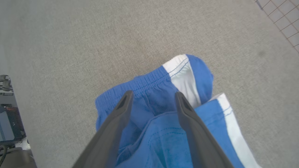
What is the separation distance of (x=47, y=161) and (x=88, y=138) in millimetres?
74

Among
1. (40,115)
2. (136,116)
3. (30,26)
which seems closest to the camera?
(136,116)

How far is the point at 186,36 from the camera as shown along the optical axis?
7.07 inches

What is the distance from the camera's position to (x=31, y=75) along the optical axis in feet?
0.596

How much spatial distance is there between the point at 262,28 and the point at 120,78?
0.856 feet

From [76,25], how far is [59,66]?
0.240ft

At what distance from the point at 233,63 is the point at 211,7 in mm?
105

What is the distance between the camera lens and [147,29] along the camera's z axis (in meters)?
0.181

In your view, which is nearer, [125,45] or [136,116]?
[136,116]

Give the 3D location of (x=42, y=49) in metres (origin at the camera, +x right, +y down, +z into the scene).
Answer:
(-0.179, -0.057, 0.186)

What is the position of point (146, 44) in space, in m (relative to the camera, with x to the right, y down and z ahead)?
(-0.005, -0.060, 0.176)

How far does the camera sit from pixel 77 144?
0.156 meters

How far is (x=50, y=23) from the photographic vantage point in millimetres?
192

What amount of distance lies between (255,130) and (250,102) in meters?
0.039

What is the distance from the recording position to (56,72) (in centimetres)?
17.6

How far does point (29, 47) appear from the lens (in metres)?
0.191

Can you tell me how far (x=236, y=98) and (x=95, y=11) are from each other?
0.259m

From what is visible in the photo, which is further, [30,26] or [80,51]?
[30,26]

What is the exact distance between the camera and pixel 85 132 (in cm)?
15.7

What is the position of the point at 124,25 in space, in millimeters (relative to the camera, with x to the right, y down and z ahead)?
(-39, -94, 183)

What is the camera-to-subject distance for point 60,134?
161 millimetres

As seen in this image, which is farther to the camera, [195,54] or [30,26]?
[30,26]

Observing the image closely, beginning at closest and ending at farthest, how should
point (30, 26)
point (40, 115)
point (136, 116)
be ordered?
point (136, 116) → point (40, 115) → point (30, 26)
